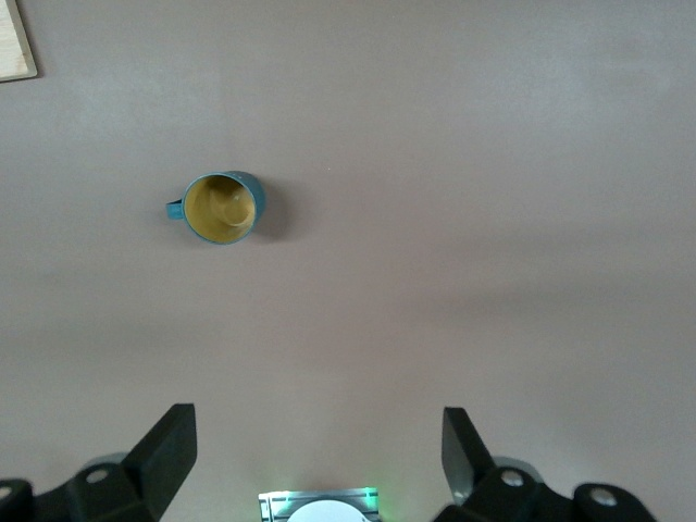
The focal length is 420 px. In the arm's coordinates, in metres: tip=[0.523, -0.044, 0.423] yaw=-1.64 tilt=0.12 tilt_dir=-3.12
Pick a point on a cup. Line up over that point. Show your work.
Cup: pixel (222, 207)
Going straight down, the gripper lands at: (335, 233)
Gap right in the picture ≈ -0.150 m
Gap up in the picture ≈ 0.038 m
Picture right, in the arm's axes = (cos(yaw), sin(yaw)) = (cos(-1.64), sin(-1.64)) = (-0.069, -0.998)
Picture up, in the arm's axes = (-sin(yaw), cos(yaw)) = (0.998, -0.069)
Move = gap right * picture right + gap up * picture up = -0.150 * (-0.069, -0.998) + 0.038 * (0.998, -0.069) = (0.048, 0.147) m
Target = tip + move = (0.523, -0.044) + (0.048, 0.147) = (0.571, 0.103) m
Distance to move = sqrt(0.048^2 + 0.147^2) = 0.155 m
Lined up to begin with (within 0.02 m)? 0.155 >= 0.02, so no
